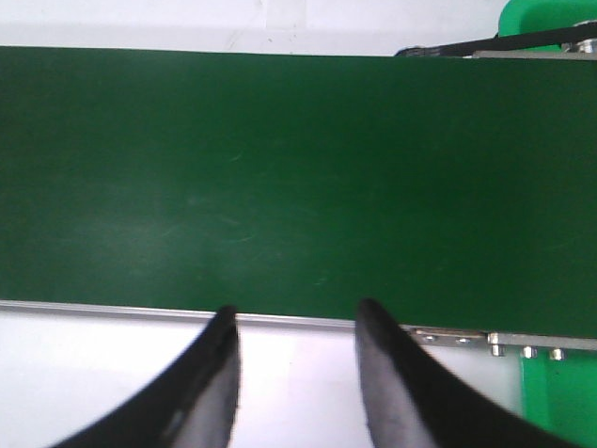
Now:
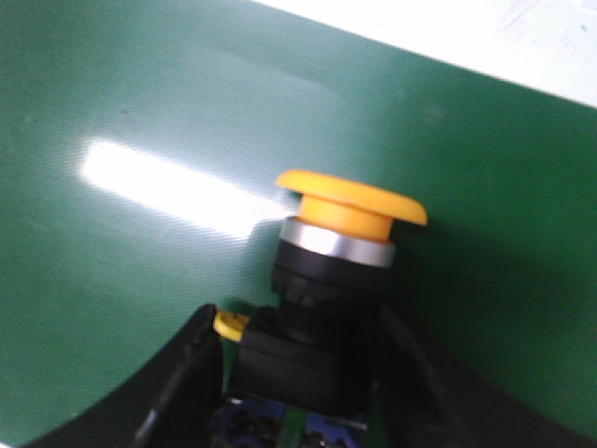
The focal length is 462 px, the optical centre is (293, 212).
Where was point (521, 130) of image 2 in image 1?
[185, 73]
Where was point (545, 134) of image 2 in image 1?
[197, 72]
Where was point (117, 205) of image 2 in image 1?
out of view
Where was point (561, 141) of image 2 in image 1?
[205, 73]
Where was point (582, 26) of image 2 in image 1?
[269, 39]
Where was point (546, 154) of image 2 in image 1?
[199, 81]
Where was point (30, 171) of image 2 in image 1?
out of view
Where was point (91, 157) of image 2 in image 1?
out of view
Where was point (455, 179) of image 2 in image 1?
[157, 102]
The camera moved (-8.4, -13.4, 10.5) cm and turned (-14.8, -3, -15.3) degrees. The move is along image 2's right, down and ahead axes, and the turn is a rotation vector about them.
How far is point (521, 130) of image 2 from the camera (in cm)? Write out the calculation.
Match in image 1: (185, 73)
Lens distortion: small
Corrected for the turn = (185, 73) rotated by (14.8, 3, 15.3) degrees = (260, -93)
Disparity in x = 260 - 521 = -261 px
Pixels from centre = 260 - 293 = -33 px
Depth = (focal length · move right - pixels from centre · move ahead) / disparity = (462 · (-8.4) - (-33) · 10.5) / (-261) = (-3880.8 - (-346.5)) / (-261) = -3534.3 / (-261) = 13.5 cm
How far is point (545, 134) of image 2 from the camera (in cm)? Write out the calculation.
Match in image 1: (197, 72)
Lens distortion: small
Corrected for the turn = (197, 72) rotated by (14.8, 3, 15.3) degrees = (273, -91)
Disparity in x = 273 - 545 = -272 px
Pixels from centre = 273 - 293 = -20 px
Depth = (focal length · move right - pixels from centre · move ahead) / disparity = (462 · (-8.4) - (-20) · 10.5) / (-272) = (-3880.8 - (-210)) / (-272) = -3670.8 / (-272) = 13.5 cm
